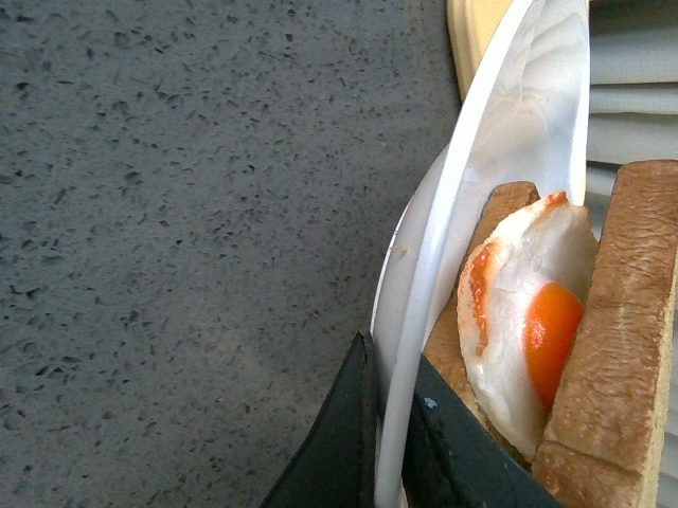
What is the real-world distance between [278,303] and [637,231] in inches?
4.19

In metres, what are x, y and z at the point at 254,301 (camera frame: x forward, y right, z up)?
(0.130, -0.026, -0.013)

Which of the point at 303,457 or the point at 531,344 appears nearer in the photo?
the point at 303,457

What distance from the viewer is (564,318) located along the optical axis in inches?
4.78

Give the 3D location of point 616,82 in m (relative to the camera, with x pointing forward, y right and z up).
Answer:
(0.396, 0.263, 0.169)

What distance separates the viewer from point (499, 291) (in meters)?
0.12

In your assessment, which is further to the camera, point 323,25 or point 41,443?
point 323,25

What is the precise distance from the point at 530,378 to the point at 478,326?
21 millimetres

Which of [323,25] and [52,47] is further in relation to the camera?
[323,25]

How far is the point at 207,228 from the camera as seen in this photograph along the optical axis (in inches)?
4.42

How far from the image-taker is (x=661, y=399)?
101 mm

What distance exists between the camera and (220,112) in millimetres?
111

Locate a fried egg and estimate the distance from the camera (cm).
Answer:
(531, 318), 12.0 cm

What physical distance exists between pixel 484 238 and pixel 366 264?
4.7 cm

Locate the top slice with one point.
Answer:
[619, 350]

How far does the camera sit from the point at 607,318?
0.11 meters

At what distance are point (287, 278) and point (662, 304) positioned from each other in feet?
0.34

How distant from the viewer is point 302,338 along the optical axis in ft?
0.49

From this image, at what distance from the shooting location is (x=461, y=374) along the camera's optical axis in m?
0.12
